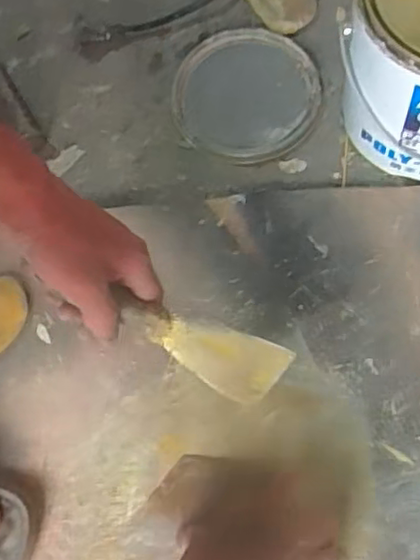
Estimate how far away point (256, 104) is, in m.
0.610
